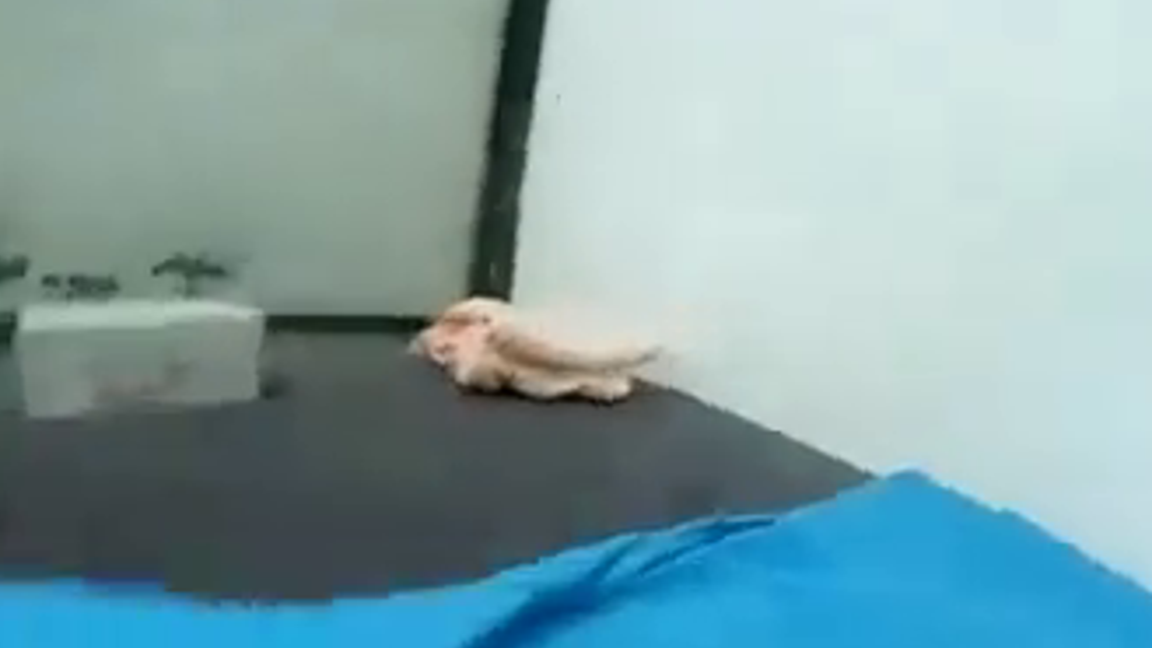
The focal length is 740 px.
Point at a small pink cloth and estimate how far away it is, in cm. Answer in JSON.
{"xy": [488, 345], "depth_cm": 63.6}
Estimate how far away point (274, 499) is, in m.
0.38
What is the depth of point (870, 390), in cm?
55.4
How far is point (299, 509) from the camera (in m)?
0.37
